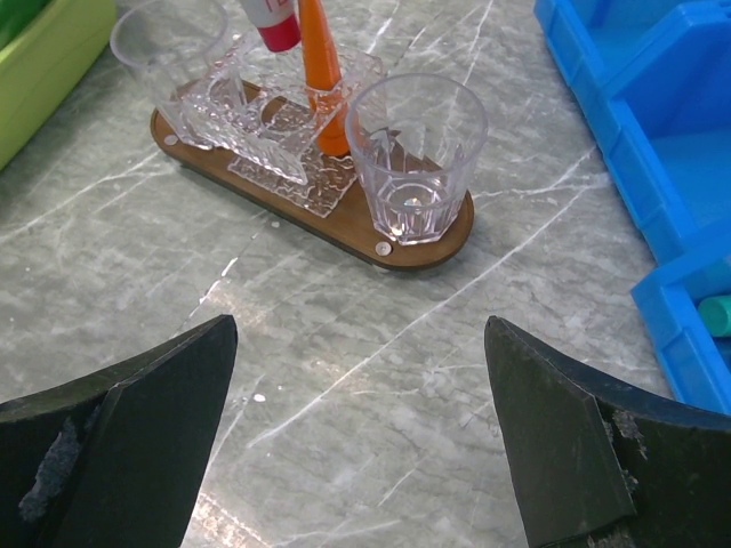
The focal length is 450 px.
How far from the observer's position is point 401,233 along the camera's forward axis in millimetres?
319

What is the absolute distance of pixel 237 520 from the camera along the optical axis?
277 mm

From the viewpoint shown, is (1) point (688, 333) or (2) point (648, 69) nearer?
(1) point (688, 333)

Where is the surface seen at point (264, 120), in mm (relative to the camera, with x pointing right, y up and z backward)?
(-71, 98, -289)

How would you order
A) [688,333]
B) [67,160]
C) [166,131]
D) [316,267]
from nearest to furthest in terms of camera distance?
[688,333] < [316,267] < [166,131] < [67,160]

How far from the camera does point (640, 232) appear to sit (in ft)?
1.161

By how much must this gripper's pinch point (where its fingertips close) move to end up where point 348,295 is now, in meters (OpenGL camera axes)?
(-0.014, 0.001, -0.194)

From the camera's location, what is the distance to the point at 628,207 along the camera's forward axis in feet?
1.118

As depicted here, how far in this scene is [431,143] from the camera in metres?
0.323

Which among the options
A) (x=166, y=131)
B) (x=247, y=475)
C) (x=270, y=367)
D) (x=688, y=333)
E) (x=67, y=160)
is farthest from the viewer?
(x=67, y=160)

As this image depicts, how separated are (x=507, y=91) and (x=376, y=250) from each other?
0.748 ft

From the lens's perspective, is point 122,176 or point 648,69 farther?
point 122,176

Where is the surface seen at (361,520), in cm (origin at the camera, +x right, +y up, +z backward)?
(-0.8, -15.2, -27.4)

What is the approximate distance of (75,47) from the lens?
17.39 inches

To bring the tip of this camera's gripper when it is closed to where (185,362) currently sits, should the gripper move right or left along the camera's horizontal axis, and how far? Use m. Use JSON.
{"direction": "left", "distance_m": 0.041}

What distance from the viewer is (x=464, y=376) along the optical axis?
0.310 meters

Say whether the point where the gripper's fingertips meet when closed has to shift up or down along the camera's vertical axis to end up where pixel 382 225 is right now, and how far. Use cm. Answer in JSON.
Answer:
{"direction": "up", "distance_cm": 5.2}

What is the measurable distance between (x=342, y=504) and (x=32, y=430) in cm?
25.0

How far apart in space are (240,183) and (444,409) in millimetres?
235

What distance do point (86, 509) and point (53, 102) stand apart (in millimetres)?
499

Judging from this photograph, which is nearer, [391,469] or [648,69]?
[391,469]

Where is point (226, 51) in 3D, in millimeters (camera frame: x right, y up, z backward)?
(-105, 157, -319)

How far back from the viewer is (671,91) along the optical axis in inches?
13.59

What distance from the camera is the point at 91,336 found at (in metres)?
0.339

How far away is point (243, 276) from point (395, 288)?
0.395ft

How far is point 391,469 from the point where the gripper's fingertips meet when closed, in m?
0.175

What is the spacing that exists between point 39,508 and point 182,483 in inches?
1.80
